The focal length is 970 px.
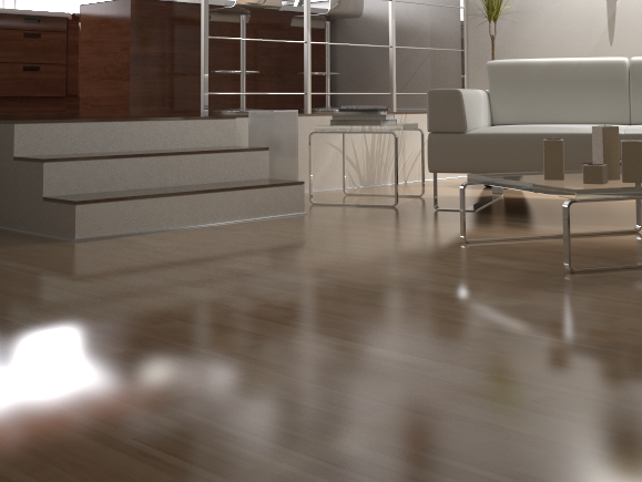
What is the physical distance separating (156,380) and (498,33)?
197 inches

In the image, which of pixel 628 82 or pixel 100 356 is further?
pixel 628 82

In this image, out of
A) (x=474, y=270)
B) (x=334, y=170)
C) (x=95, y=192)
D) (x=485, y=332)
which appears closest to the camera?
(x=485, y=332)

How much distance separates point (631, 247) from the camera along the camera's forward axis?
353 cm

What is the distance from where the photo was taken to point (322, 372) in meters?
1.99

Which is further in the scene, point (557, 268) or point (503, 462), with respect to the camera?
point (557, 268)

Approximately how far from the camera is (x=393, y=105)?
615 cm

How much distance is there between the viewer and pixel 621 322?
238 cm

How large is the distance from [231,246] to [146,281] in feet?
2.33

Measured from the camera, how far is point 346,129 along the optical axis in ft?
16.1

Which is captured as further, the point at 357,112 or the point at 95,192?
the point at 357,112

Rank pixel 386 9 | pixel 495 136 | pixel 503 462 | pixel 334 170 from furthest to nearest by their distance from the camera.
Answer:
pixel 386 9 → pixel 334 170 → pixel 495 136 → pixel 503 462

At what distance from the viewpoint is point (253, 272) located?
310cm

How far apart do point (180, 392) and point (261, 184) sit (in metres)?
2.63

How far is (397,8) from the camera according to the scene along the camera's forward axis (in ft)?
23.1

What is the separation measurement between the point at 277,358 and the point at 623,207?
10.2 feet

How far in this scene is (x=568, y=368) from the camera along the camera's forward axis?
200 centimetres

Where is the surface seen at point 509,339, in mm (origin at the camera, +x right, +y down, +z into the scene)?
(415, 209, 2235)

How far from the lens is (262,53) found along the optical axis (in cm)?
698

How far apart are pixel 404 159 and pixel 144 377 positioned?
442cm

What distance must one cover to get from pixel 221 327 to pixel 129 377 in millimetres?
428

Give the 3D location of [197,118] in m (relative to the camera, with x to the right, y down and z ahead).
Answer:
(-0.60, -0.59, 4.75)

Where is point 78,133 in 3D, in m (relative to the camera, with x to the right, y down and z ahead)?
(-1.07, -0.47, 4.30)
